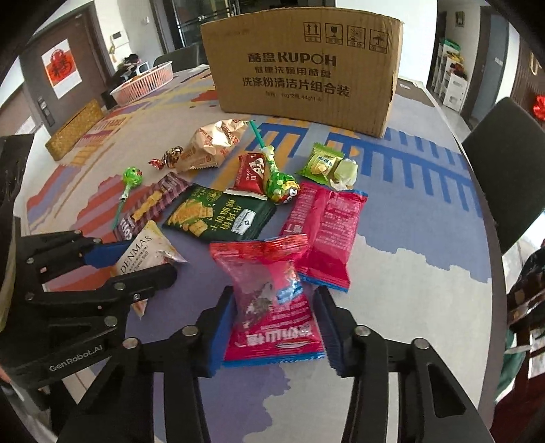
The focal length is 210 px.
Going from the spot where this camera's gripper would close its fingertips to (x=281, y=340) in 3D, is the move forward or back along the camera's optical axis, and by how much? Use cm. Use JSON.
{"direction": "back", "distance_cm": 2.9}

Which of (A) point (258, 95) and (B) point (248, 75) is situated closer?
(B) point (248, 75)

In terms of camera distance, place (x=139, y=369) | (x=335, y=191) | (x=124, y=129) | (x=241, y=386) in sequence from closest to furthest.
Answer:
1. (x=139, y=369)
2. (x=241, y=386)
3. (x=335, y=191)
4. (x=124, y=129)

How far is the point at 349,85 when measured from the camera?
168 millimetres

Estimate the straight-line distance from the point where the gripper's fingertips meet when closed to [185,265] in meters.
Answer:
0.07

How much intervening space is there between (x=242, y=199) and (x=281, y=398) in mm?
141

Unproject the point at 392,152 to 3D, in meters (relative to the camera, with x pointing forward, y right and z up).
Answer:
(0.197, 0.132, 0.093)

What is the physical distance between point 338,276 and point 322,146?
0.409 ft

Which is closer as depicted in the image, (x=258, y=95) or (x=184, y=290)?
(x=184, y=290)

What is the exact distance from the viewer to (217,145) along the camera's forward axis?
0.597 ft

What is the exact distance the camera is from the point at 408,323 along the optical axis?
10.9 centimetres

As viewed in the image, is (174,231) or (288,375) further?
(174,231)

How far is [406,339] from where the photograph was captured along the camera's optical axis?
104 mm

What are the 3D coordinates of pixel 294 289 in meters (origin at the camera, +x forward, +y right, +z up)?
(0.109, 0.010, -0.029)

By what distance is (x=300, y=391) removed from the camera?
96mm

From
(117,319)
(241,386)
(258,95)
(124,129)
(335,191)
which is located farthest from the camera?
(124,129)

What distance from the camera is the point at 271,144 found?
8.50 inches

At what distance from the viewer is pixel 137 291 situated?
101 millimetres

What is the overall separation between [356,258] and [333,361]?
0.266ft

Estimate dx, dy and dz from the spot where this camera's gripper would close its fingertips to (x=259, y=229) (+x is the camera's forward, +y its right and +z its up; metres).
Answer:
(0.022, -0.013, 0.040)

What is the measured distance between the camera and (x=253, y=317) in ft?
0.34

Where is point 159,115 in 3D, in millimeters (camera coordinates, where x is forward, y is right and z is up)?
(330, -237, 245)

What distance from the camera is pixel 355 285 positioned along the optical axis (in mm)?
129

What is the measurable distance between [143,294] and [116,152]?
0.32 metres

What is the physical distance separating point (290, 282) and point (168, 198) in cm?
13.8

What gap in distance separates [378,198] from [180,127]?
293 millimetres

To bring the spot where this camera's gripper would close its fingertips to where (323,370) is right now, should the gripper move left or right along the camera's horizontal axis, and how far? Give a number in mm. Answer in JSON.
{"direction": "right", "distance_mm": 27}
